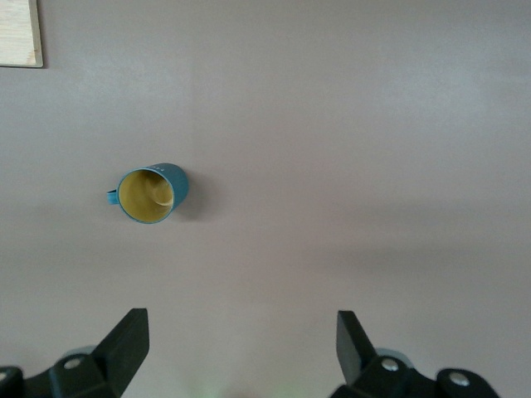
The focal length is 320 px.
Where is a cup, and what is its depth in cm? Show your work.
Pixel: (150, 191)
Edges: (127, 214), (176, 165)
Apparent span = √((176 − 127)² + (214 − 165)²) = 69 px
True span ≈ 11.1 cm
Depth = focal length × true span / apparent span = 320 × 11.1 / 69 = 51.5 cm
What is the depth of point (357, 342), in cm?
11.9
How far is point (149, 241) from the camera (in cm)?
57.1
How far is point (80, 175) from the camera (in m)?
0.547
